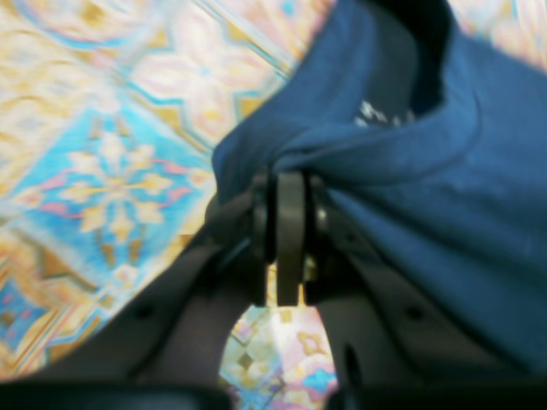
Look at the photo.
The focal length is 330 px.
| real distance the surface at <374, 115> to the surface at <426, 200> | 6.3 cm |
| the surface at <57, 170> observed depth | 19.1 cm |
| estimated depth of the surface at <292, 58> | 20.8 cm |
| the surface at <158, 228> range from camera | 19.2 cm |
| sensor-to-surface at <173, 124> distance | 19.9 cm |
